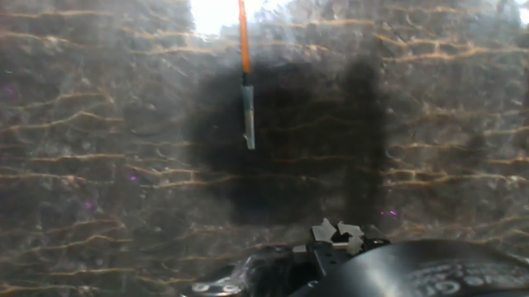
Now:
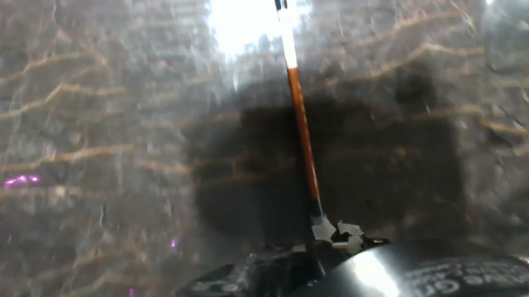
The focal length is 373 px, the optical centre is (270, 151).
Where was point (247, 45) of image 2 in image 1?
out of view
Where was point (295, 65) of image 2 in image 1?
out of view
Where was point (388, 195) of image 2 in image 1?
[300, 79]
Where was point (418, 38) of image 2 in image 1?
out of view
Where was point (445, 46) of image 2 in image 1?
out of view
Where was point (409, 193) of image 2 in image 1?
[315, 80]
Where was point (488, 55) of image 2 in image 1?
out of view
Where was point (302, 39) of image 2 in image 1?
out of view
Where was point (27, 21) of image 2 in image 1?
out of view
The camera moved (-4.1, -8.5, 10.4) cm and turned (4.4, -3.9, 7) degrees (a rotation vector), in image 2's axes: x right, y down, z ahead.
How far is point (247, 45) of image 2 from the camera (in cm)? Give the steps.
Same point in image 1: out of view, so can't triangulate
Estimated depth: about 26.3 cm
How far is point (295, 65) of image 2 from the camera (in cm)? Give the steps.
Same point in image 1: out of view, so can't triangulate
Estimated depth: about 26.8 cm
